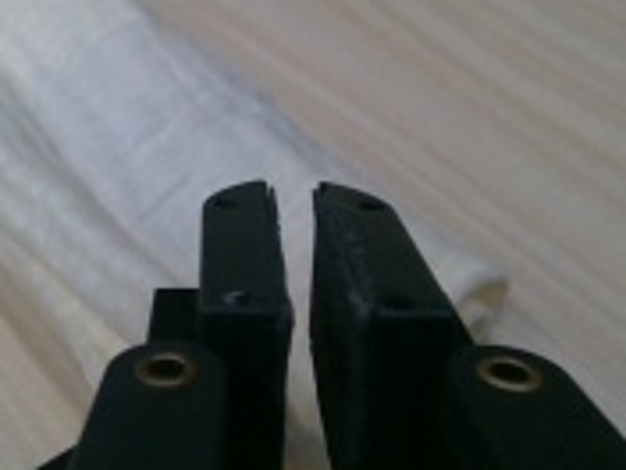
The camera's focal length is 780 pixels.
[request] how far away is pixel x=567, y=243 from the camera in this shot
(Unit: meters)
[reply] 0.174m.
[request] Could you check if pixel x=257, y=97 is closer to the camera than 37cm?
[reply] yes
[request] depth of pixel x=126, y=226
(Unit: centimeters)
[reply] I'd say 15.3cm.
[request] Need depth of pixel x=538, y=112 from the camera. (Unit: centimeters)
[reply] Its depth is about 19.4cm.
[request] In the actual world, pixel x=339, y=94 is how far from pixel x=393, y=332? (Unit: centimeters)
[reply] It's about 12.8cm.
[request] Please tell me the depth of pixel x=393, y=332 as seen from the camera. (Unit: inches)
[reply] Close to 2.9in.
